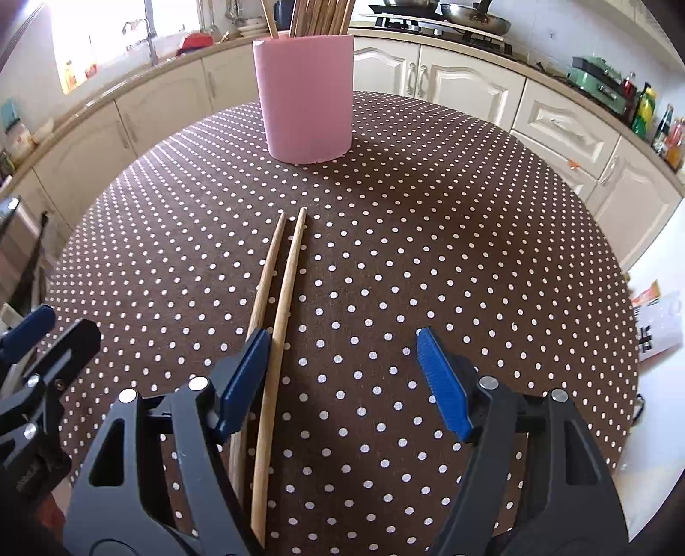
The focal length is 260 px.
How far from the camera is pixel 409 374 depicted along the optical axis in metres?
0.115

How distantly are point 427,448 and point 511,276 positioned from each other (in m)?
0.117

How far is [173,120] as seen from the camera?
33.33 inches

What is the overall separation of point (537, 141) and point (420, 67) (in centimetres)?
53.2

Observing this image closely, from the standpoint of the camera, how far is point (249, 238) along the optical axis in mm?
167

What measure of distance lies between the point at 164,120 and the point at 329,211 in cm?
114.3

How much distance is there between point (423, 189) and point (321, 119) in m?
0.096

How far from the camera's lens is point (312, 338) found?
0.415 feet

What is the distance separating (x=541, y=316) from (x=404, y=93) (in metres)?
1.087

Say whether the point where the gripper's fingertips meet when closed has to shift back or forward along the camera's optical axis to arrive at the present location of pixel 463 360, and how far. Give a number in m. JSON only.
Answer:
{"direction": "back", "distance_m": 0.042}

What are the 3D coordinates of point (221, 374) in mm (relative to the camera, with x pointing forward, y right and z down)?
(78, -42, 38)

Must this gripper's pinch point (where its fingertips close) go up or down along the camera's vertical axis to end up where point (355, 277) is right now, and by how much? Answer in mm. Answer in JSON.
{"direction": "up", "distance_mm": 29}

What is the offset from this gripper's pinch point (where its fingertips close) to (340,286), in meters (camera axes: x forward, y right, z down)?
(0.016, -0.003, -0.024)

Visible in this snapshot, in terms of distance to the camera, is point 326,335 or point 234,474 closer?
point 234,474

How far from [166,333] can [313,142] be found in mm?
174

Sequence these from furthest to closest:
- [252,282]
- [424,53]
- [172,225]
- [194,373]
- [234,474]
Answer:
[424,53], [172,225], [252,282], [194,373], [234,474]

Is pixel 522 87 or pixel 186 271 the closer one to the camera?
pixel 186 271

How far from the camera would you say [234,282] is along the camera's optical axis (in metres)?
0.146

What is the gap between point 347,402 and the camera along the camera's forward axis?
0.108 meters

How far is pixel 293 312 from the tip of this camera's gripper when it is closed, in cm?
3.1

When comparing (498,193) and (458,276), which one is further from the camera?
(498,193)

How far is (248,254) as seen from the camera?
0.520ft

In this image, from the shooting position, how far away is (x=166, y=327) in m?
0.127

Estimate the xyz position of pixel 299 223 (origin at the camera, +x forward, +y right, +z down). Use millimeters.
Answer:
(167, -29, -26)

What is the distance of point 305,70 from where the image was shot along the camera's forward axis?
0.471 feet

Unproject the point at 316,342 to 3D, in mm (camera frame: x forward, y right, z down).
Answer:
(125, -14, 39)

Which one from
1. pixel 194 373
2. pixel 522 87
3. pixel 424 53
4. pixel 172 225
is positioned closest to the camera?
pixel 194 373
